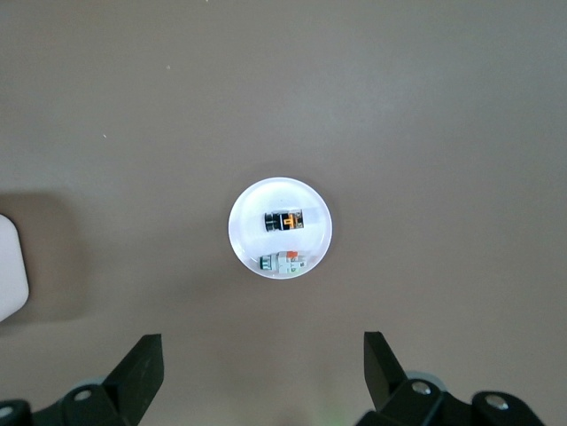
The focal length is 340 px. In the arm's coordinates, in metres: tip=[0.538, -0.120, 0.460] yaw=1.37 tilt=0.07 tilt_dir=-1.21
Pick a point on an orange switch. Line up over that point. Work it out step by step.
Orange switch: at (285, 220)
Spot straight below the gripper: (291, 208)
Error right in the image ≈ -0.010 m
Error up in the image ≈ -0.017 m
Image right, in the arm's axes = (cos(yaw), sin(yaw)) = (cos(1.37), sin(1.37)) = (0.199, 0.980)
Image up, in the arm's axes = (-sin(yaw), cos(yaw)) = (-0.980, 0.199)
Move = error right * image right + error up * image up = -0.010 * (0.199, 0.980) + (-0.017) * (-0.980, 0.199) = (0.015, -0.013) m
New position = tip + move = (0.538, -0.120) + (0.015, -0.013) = (0.553, -0.133) m
Distance to move = sqrt(0.015^2 + (-0.013)^2) = 0.01985 m
Lined up before the move (within 0.02 m)? 0.01985 < 0.02, so yes
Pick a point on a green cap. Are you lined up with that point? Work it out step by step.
Green cap: at (283, 262)
Spot straight below the gripper: (291, 208)
Error right in the image ≈ -0.013 m
Error up in the image ≈ -0.091 m
Image right, in the arm's axes = (cos(yaw), sin(yaw)) = (cos(1.37), sin(1.37)) = (0.199, 0.980)
Image up, in the arm's axes = (-sin(yaw), cos(yaw)) = (-0.980, 0.199)
Move = error right * image right + error up * image up = -0.013 * (0.199, 0.980) + (-0.091) * (-0.980, 0.199) = (0.087, -0.031) m
New position = tip + move = (0.538, -0.120) + (0.087, -0.031) = (0.625, -0.151) m
Distance to move = sqrt(0.087^2 + (-0.031)^2) = 0.092 m
Lined up (within 0.02 m)? 0.092 >= 0.02, so no
